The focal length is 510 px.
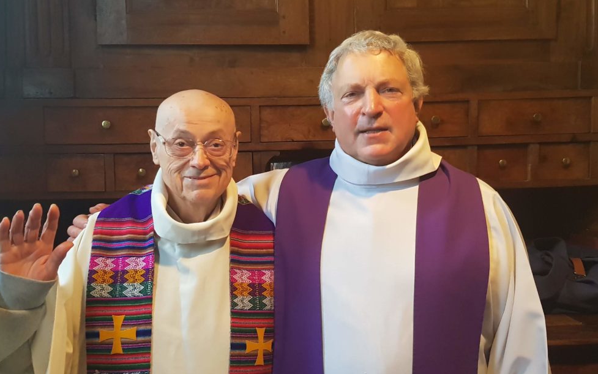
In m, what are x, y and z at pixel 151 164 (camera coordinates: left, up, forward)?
(0.61, 0.09, 2.09)

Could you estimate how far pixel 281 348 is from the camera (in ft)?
4.70

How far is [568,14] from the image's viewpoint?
233 centimetres

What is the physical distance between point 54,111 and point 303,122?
1.00 m

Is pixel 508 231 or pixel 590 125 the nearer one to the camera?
pixel 508 231

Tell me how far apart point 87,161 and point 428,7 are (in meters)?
1.61

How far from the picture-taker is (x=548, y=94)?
217 cm

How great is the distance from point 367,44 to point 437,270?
70cm

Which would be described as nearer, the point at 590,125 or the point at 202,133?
the point at 202,133

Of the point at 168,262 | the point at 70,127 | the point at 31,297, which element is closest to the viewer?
the point at 31,297

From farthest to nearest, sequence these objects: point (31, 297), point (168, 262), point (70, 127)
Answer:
1. point (70, 127)
2. point (168, 262)
3. point (31, 297)

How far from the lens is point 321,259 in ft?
4.94

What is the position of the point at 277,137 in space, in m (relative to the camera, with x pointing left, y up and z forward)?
(0.09, 0.21, 2.11)

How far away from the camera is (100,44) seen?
2176 mm

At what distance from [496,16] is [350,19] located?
0.67 metres

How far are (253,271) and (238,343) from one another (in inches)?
8.2

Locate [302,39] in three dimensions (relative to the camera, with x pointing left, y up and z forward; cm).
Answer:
(-1, 65, 223)

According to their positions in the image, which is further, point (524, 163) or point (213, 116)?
point (524, 163)

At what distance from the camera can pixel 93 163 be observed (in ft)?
6.73

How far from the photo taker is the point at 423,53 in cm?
229

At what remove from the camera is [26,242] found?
1203 millimetres

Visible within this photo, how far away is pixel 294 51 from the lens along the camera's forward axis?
2265 millimetres

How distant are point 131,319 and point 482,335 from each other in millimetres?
999
